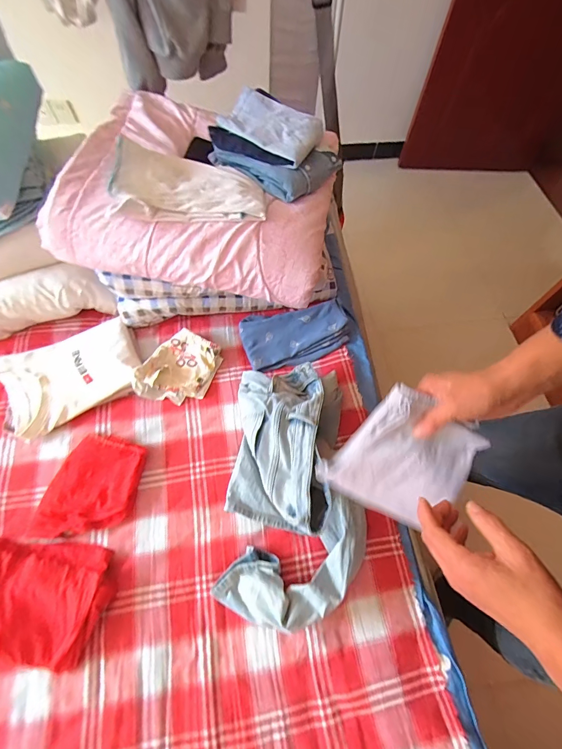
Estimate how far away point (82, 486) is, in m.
0.672
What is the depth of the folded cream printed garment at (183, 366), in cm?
80.1
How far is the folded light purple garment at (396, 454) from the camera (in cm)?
45.6
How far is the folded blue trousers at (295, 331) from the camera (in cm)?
84.7
